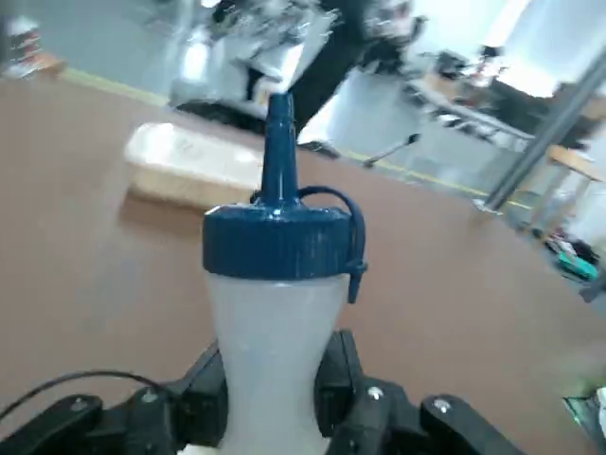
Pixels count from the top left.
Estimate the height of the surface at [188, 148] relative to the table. Its height is 69 mm.
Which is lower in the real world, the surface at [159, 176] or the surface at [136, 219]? It's the surface at [136, 219].
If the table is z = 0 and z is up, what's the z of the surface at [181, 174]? Its height is 59 mm.
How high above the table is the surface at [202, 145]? It's 68 mm up.
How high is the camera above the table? The camera is at 330 mm.
